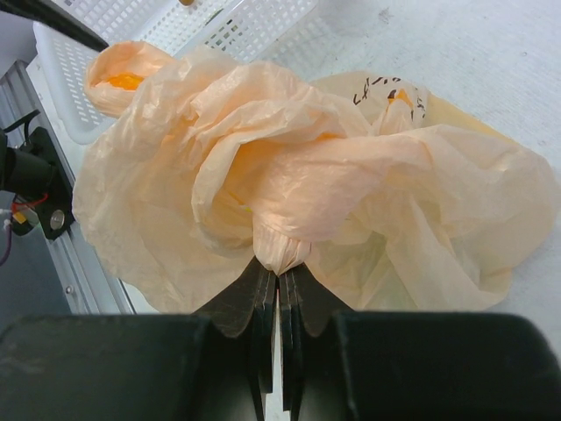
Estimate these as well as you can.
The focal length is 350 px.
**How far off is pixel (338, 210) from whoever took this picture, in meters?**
Around 0.108 m.

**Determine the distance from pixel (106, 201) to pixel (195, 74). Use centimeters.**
Around 5.1 cm.

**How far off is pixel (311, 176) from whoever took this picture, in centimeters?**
Around 10.3 cm.

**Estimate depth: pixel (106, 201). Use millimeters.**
Around 114 mm.

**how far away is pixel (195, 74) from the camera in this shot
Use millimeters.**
Around 99 mm.

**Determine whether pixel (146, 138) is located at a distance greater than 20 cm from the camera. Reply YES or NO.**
NO.

